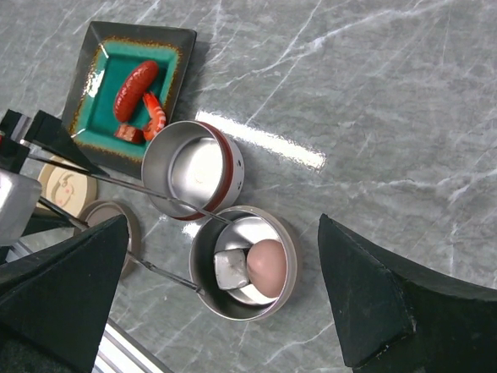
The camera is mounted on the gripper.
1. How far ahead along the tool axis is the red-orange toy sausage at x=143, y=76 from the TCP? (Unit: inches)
Around 12.3 in to go.
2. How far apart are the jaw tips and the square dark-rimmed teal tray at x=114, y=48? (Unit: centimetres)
Estimated at 44.7 cm.
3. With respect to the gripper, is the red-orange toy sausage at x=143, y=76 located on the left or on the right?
For the red-orange toy sausage at x=143, y=76, it's left.
